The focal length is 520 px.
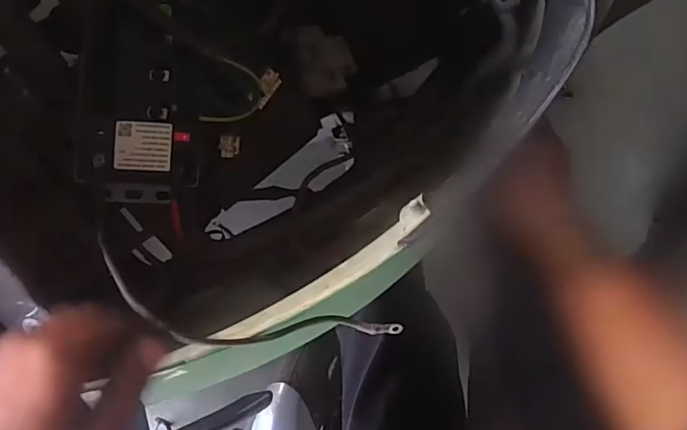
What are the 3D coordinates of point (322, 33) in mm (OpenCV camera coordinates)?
(-15, -187, 509)

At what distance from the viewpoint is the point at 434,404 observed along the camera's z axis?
56.3 cm

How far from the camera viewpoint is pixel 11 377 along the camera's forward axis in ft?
0.592

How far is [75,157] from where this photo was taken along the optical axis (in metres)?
0.336

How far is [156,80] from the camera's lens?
1.149 feet

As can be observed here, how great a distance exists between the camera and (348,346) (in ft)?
2.225

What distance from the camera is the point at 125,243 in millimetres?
401

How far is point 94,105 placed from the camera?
1.089ft

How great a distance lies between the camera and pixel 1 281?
0.278 meters

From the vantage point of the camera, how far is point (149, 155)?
336 mm
